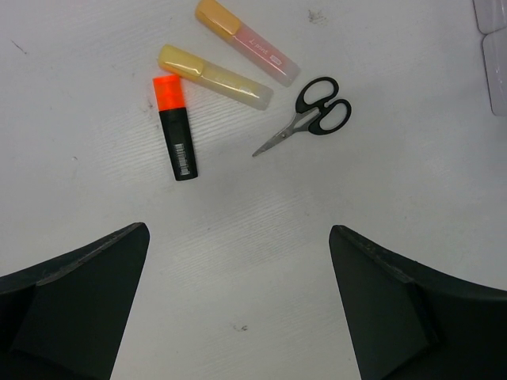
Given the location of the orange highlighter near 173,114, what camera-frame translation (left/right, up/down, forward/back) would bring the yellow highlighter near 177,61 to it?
Left by 0.6 cm, down by 4.9 cm, forward by 0.9 cm
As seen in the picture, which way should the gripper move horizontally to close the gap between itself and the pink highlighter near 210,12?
Left
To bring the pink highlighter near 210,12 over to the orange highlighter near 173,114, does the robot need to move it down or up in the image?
Down
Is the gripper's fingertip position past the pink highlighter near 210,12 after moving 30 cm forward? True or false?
True
